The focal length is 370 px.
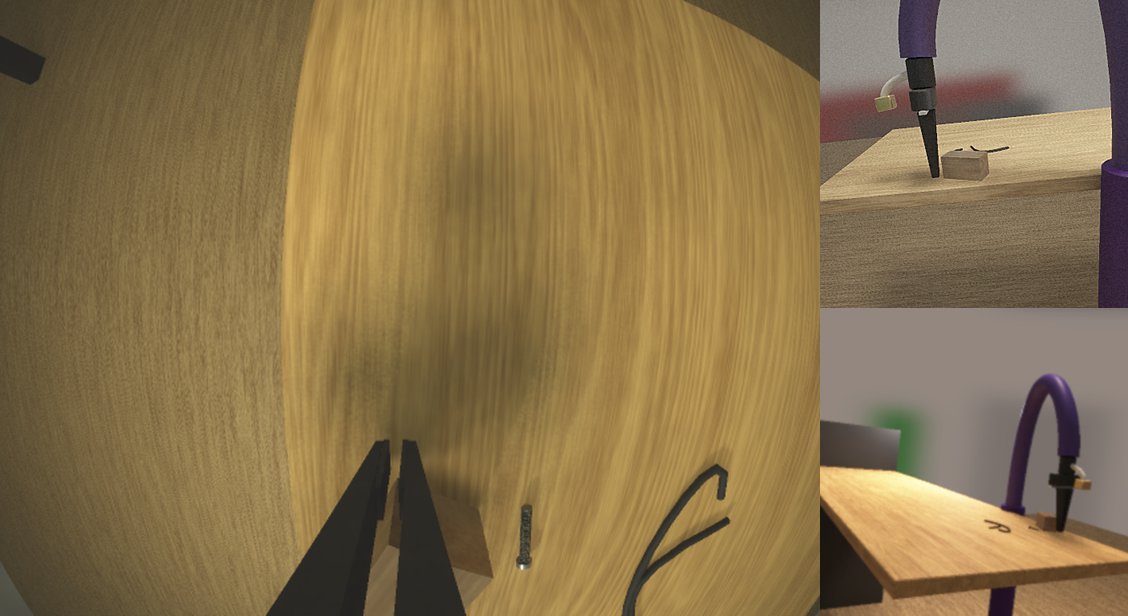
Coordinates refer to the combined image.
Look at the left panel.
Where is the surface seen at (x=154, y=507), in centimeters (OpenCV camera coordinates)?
(-106.8, 82.6, 113.0)

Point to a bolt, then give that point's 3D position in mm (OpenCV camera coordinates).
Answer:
(524, 538), at (50, 100, 135)

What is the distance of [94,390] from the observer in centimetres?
109.5

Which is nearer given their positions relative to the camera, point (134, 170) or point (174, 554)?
point (134, 170)

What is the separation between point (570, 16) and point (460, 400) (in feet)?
0.573

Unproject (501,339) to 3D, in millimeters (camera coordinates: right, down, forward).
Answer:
(34, 12, 133)

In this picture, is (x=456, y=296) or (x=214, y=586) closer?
(x=456, y=296)

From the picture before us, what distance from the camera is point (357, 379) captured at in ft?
0.449

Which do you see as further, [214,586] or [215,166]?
[214,586]

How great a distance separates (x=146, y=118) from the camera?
39.01 inches

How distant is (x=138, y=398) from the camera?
1083mm

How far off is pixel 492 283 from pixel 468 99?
0.236 ft

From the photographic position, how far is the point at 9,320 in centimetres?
110.2

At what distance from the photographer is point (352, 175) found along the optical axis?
0.130 metres

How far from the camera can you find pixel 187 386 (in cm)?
106.7

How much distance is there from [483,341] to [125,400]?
149.8cm

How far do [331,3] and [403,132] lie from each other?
0.077m

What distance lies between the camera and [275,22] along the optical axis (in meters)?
0.945
